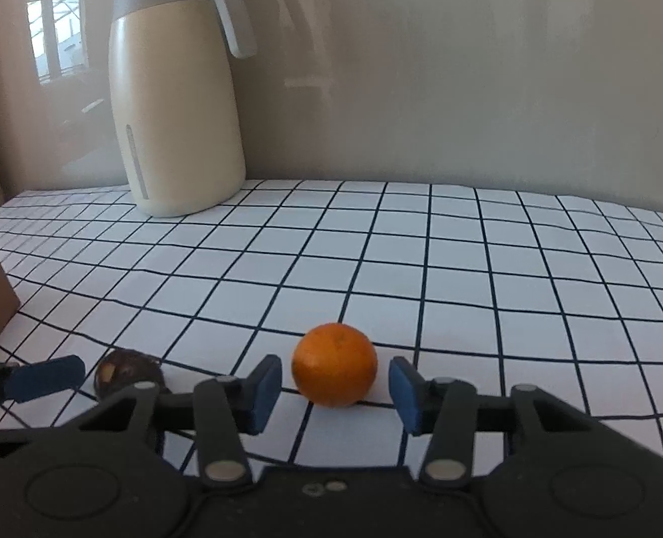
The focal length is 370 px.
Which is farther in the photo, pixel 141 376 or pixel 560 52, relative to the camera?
pixel 560 52

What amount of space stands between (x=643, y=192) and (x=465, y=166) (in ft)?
0.752

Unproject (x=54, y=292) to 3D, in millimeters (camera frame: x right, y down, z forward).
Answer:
(-247, 20, 266)

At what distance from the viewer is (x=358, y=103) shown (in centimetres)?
36.3

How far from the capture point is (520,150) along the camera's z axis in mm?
344

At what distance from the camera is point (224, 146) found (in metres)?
0.348

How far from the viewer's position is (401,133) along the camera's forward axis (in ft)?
1.215

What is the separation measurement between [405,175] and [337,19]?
0.184 meters

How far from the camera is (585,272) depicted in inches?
9.32

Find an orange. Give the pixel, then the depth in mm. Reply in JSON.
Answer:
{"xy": [335, 364], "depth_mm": 136}

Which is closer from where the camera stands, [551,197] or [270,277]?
[270,277]

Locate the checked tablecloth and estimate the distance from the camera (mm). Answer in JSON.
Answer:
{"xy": [497, 286], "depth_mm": 235}

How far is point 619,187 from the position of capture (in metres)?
0.326

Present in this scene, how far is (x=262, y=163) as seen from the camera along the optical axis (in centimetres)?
42.6

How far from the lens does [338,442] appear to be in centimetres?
15.4

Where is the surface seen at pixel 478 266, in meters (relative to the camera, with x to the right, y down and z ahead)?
(0.106, -0.002, 0.254)

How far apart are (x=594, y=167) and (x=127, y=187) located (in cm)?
58.4

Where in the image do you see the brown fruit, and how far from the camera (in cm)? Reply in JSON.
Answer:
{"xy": [128, 372], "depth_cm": 16.1}

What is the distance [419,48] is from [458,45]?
0.129 feet
